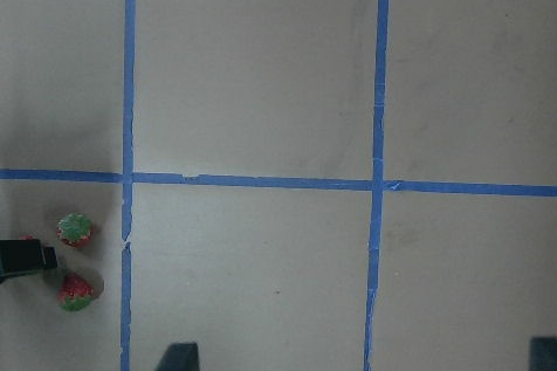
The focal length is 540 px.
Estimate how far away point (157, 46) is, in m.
0.525
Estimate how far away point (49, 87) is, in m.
0.532
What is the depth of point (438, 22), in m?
0.512
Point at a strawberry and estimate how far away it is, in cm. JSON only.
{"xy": [75, 295], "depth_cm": 51.8}
